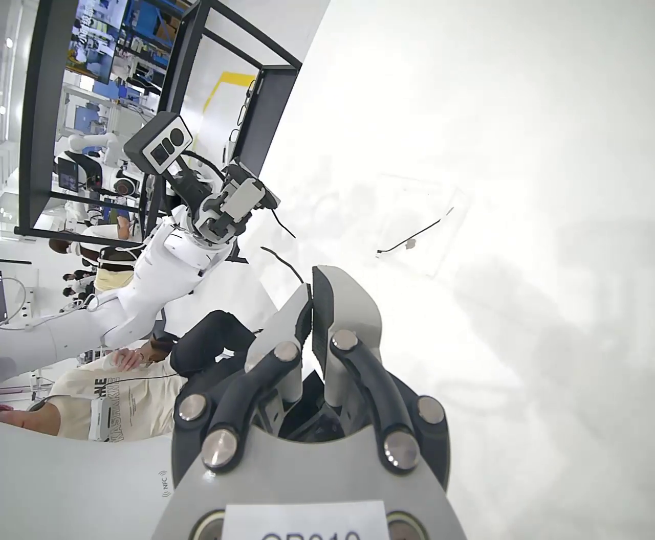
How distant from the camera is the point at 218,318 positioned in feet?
3.399

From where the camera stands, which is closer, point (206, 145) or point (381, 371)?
point (381, 371)

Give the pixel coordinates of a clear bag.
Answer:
[426,230]

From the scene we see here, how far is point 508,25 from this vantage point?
224 millimetres

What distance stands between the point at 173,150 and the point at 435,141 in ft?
0.985

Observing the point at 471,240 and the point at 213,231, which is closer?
the point at 471,240

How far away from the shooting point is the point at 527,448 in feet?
0.634

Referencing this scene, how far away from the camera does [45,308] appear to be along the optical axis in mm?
3266

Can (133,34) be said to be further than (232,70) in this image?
Yes

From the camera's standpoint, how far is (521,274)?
21.0cm

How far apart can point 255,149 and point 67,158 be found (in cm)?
173.8

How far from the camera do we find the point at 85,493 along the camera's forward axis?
283 millimetres

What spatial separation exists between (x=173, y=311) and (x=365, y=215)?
313.0cm

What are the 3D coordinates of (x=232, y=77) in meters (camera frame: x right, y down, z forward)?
(-0.863, -1.946, 2.480)

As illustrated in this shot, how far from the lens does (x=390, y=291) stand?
0.308 m

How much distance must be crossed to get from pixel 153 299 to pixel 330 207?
1.131 feet

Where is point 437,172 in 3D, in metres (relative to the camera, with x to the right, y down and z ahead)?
(0.139, -0.104, 0.274)

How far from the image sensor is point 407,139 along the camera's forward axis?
30.6 cm
